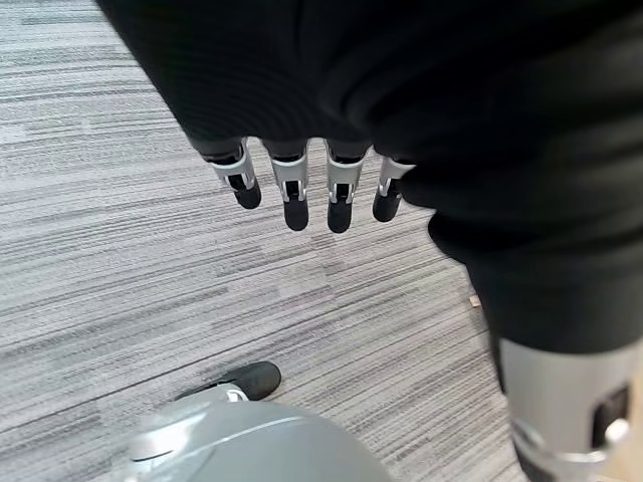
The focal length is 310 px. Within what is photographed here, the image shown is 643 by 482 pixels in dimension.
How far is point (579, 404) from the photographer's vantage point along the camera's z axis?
0.066 metres

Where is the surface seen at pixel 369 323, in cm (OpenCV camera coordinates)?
(8.2, 13.1, 63.5)

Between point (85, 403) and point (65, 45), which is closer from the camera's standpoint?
point (85, 403)

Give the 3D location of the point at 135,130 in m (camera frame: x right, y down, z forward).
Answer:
(-0.385, -0.258, 0.628)

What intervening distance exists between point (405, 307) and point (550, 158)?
64.4 centimetres

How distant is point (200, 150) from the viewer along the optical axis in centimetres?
10.7

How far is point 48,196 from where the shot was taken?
1.801ft

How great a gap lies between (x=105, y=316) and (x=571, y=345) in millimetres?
621

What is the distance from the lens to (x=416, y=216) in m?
0.755

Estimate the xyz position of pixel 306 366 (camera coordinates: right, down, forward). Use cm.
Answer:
(-4.0, 19.6, 57.7)

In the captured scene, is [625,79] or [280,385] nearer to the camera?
[625,79]

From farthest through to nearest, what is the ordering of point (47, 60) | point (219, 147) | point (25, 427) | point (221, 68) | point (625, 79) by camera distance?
point (47, 60)
point (25, 427)
point (219, 147)
point (221, 68)
point (625, 79)

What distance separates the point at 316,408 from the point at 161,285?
35.0 centimetres

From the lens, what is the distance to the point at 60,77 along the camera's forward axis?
62.3 centimetres

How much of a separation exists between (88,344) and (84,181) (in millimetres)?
294

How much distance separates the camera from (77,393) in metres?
0.482

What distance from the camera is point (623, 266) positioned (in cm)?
5.1

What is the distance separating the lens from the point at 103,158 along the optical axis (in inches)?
23.39

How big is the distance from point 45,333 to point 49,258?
0.405 ft

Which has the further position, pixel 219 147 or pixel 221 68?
pixel 219 147

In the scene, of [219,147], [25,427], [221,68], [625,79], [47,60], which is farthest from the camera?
[47,60]

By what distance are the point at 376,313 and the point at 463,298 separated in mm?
220

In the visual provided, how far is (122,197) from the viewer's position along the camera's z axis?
0.580 metres
